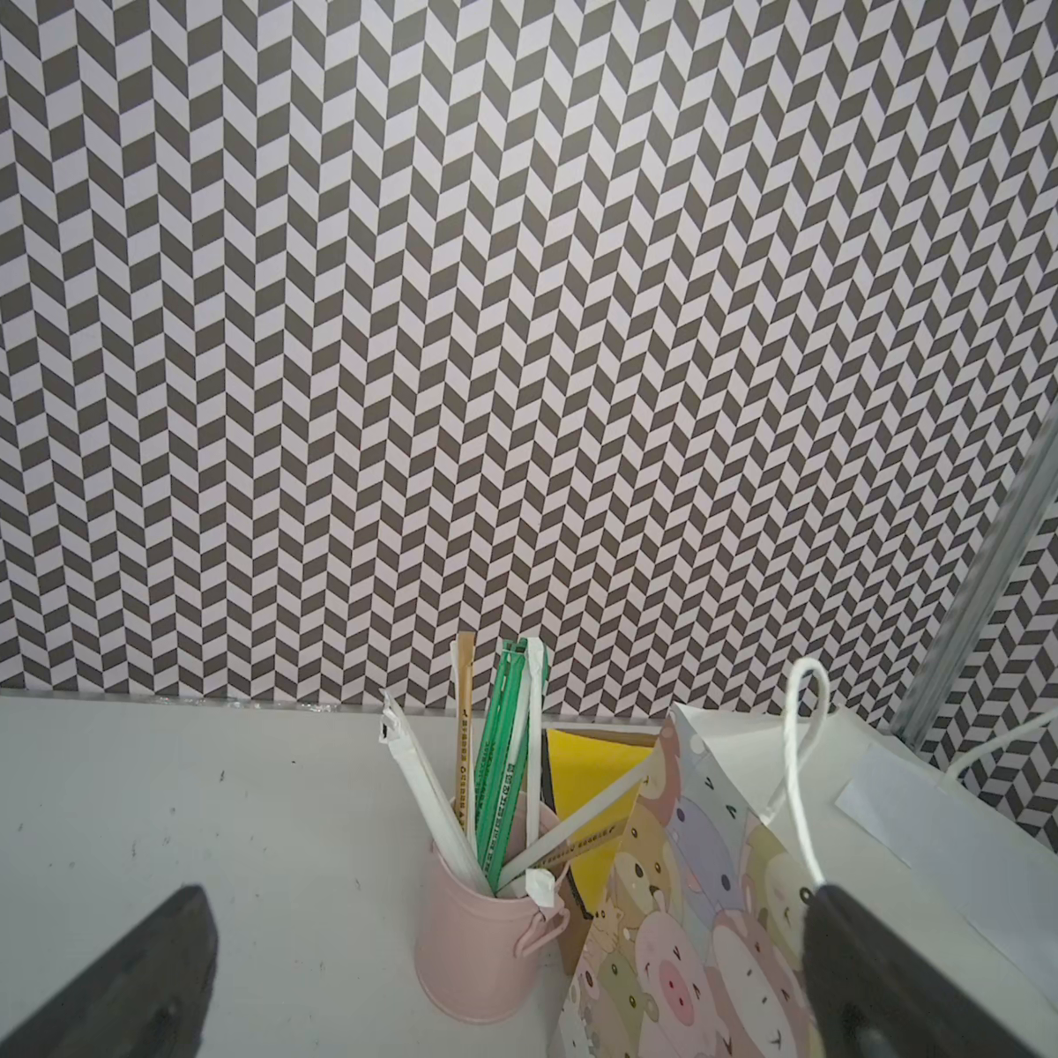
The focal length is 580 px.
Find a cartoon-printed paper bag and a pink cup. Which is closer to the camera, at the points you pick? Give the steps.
Cartoon-printed paper bag: at (699, 883), depth ≈ 26.9 cm
Pink cup: at (481, 938), depth ≈ 38.0 cm
Compare the depths: 26.9 < 38.0
Closer: cartoon-printed paper bag
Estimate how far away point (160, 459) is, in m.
0.564
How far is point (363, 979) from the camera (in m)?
0.417
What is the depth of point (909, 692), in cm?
84.7
